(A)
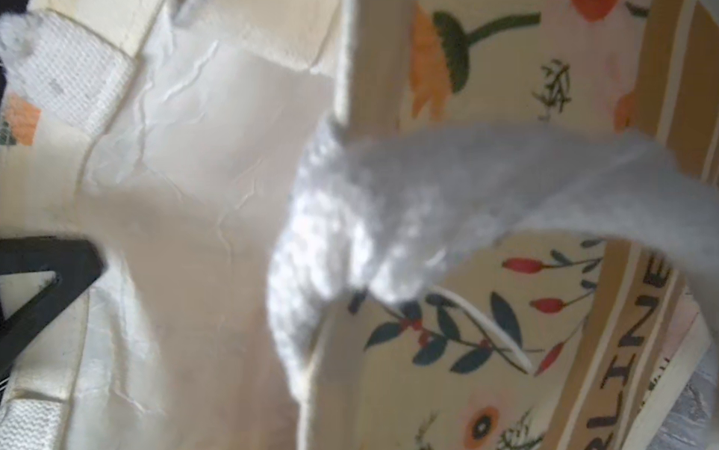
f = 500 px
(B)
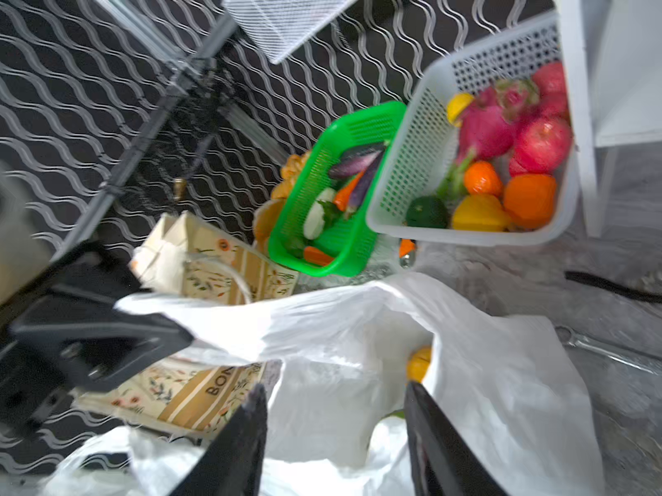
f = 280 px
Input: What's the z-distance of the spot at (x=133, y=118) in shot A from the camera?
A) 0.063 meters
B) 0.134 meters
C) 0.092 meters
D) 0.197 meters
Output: D) 0.197 meters
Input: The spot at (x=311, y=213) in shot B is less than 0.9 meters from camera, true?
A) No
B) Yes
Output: B) Yes
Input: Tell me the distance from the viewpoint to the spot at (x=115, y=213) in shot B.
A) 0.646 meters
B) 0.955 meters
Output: A) 0.646 meters
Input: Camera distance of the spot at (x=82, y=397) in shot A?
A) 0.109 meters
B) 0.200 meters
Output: B) 0.200 meters
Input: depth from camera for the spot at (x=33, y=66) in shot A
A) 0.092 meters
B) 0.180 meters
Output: B) 0.180 meters
